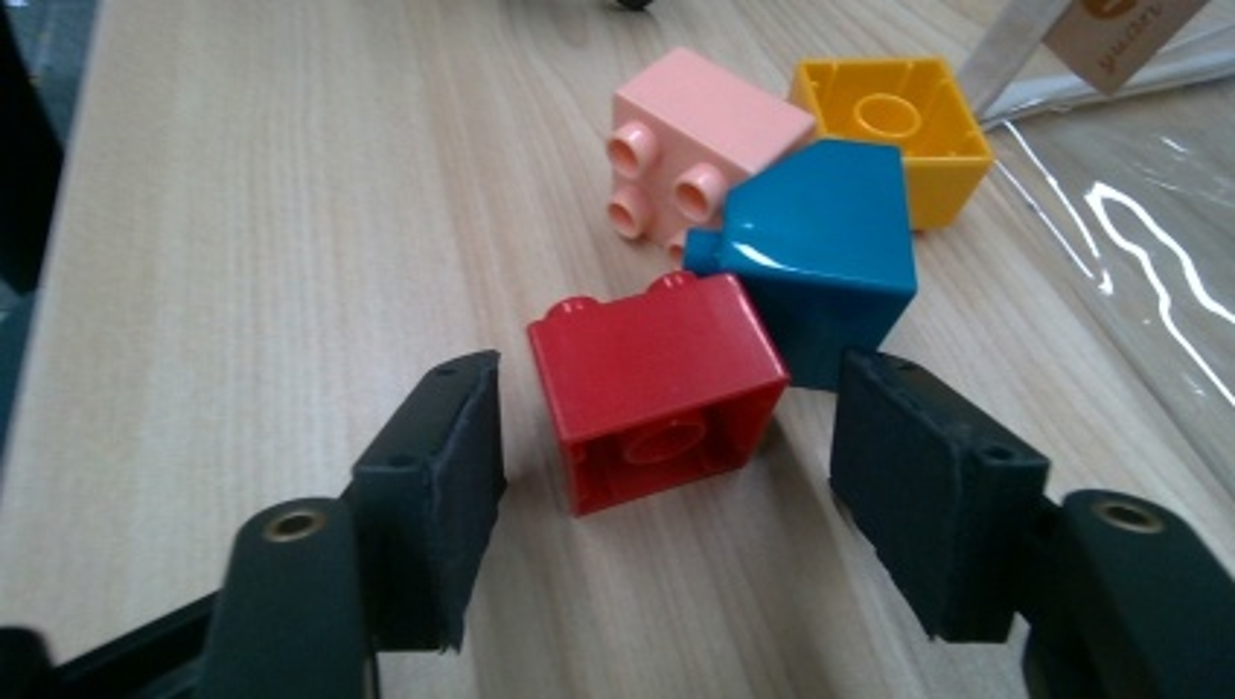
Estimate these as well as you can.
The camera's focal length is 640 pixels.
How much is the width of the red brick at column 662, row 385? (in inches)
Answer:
1.2 inches
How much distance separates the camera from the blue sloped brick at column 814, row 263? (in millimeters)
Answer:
94 millimeters
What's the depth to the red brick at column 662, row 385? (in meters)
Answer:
0.083 meters
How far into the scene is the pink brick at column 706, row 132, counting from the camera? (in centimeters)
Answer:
10.8 centimeters
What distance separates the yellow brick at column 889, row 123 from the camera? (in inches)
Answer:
5.1 inches
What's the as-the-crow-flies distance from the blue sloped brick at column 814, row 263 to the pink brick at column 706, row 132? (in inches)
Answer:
1.2 inches
